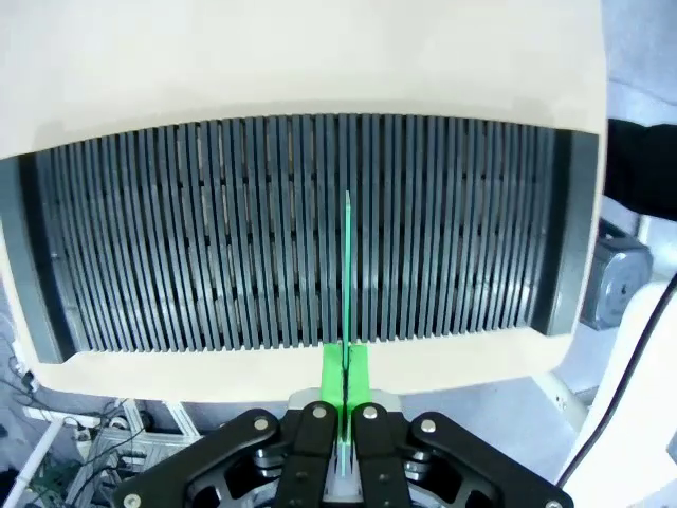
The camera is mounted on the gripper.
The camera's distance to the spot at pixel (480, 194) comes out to twenty-seven centimetres.
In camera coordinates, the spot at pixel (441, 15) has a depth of twenty-four centimetres.
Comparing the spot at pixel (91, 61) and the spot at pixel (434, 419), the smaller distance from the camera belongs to the spot at pixel (434, 419).
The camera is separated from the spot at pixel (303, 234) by twenty-seven centimetres.
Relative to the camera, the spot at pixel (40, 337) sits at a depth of twenty-five centimetres.
